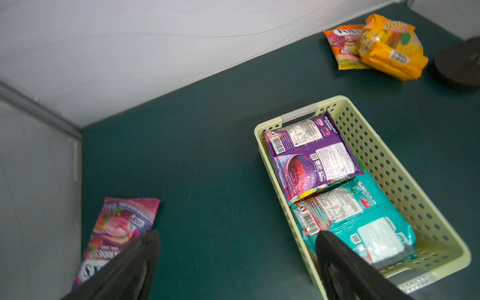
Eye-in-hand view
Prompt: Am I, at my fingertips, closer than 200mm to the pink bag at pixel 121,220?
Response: Nope.

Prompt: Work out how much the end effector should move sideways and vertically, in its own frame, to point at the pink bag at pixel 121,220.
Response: Left 238mm, down 199mm.

